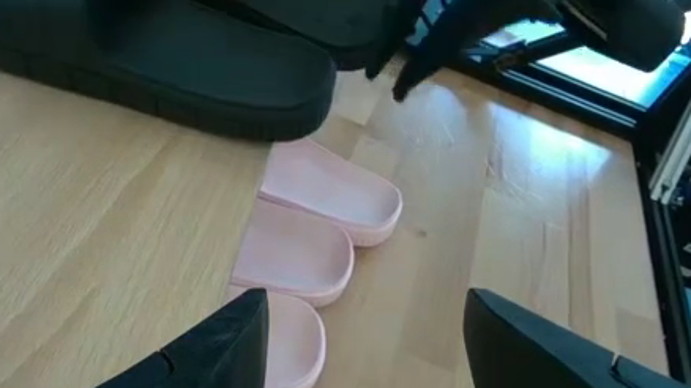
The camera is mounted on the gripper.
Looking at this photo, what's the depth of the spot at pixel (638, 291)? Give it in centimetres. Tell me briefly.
Around 51.5 centimetres.

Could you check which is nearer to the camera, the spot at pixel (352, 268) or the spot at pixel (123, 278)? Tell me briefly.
The spot at pixel (123, 278) is in front.

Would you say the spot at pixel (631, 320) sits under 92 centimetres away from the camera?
Yes.

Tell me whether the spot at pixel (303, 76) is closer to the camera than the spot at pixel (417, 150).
Yes.

